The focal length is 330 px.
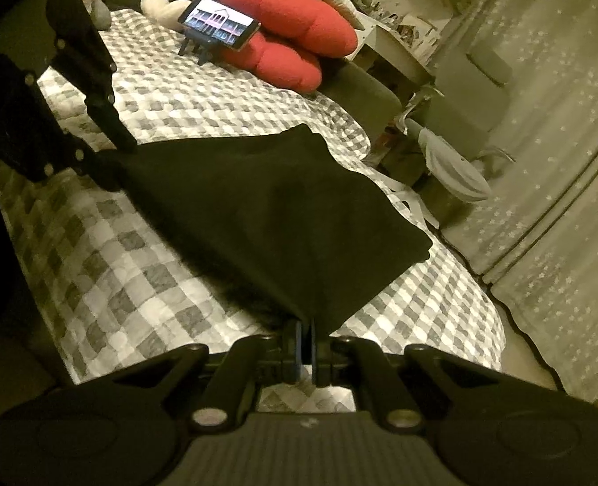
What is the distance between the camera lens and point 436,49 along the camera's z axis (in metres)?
1.763

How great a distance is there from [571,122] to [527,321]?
1.207m

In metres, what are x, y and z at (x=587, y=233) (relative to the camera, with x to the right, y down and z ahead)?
(1.614, -0.051, 1.322)

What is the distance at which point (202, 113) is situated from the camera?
36.6 centimetres

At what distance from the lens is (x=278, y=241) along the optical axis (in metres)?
0.221

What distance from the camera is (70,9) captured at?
138 mm

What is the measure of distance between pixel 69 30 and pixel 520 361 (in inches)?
79.57

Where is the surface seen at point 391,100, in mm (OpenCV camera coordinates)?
(250, -389, 816)

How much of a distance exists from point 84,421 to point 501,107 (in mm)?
2098

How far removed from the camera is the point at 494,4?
56.49 inches

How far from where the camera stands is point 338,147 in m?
0.564

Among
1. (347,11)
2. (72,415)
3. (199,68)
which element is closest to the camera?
(72,415)

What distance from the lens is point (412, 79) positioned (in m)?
1.617

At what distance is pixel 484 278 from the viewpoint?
1.740 meters

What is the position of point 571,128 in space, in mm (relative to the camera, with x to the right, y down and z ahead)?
(1541, -653, 1313)

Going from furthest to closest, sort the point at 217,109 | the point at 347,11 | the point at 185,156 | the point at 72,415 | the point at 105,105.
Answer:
1. the point at 347,11
2. the point at 217,109
3. the point at 185,156
4. the point at 105,105
5. the point at 72,415

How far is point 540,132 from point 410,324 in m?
1.875

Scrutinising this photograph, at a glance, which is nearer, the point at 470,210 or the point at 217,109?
the point at 217,109

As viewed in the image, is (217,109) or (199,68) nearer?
(217,109)

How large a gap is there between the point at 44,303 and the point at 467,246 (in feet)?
6.656

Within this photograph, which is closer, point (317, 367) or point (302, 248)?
point (317, 367)

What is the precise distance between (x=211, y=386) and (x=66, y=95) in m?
0.330

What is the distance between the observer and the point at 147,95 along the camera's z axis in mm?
321
